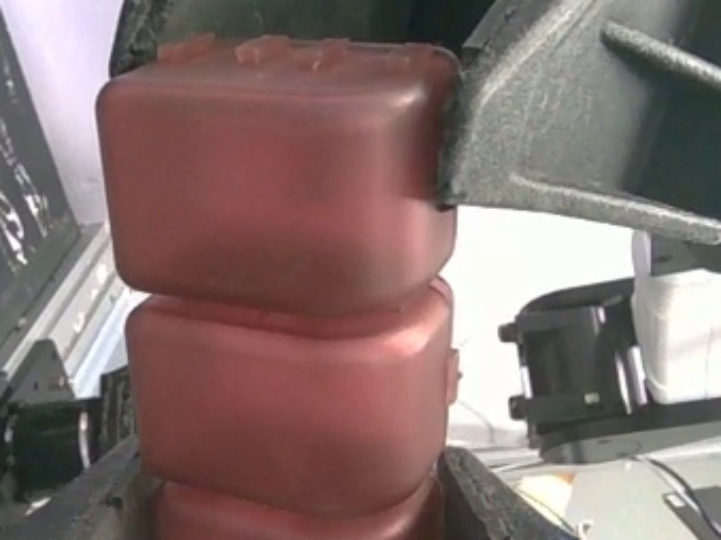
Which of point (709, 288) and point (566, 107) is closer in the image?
point (566, 107)

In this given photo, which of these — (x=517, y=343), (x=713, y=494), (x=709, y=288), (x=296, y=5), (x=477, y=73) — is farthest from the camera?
(x=713, y=494)

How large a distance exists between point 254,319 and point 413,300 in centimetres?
1.9

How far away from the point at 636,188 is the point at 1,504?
51.9 cm

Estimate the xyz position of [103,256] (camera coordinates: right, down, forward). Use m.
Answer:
(-0.234, -0.012, 0.829)

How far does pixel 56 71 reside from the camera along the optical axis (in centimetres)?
76.4

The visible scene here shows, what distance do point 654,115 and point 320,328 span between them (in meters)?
0.072

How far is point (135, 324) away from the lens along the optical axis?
0.374ft

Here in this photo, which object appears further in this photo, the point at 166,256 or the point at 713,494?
the point at 713,494

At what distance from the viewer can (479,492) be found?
116 mm

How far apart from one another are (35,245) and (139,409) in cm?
61.6

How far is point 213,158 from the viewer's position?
101 mm

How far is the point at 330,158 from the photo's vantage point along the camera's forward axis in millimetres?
97

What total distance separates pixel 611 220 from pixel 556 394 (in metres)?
0.395

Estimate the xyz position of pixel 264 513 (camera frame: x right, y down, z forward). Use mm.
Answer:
(-12, 32, 117)

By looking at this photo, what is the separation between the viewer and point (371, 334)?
4.20 inches

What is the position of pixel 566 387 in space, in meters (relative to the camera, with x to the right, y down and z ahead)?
(0.114, 0.066, 0.513)

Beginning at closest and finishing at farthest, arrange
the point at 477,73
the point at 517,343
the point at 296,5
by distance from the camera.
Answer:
the point at 477,73 → the point at 296,5 → the point at 517,343

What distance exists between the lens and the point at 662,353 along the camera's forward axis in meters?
0.455

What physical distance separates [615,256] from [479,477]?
2.454 ft

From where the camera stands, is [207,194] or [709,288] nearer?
[207,194]

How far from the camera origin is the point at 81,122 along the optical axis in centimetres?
78.5

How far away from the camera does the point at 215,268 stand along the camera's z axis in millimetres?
106
